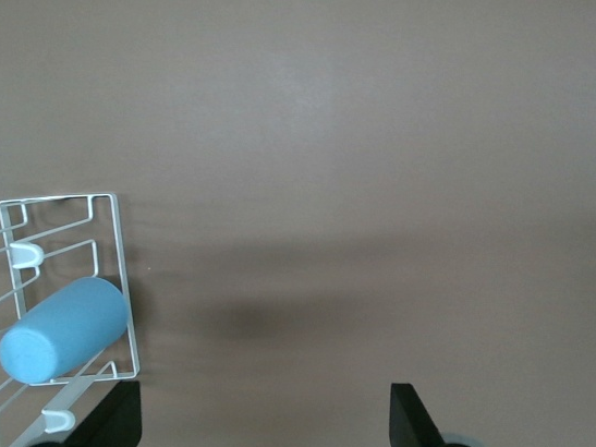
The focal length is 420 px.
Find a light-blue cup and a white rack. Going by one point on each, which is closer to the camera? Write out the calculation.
Light-blue cup: pixel (84, 317), depth: about 39.5 cm
White rack: pixel (23, 253), depth: about 34.6 cm
Compare the depths: 34.6 < 39.5
Closer: white rack
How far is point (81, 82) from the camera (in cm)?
46.8
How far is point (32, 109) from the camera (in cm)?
47.2
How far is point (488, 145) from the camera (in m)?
0.489
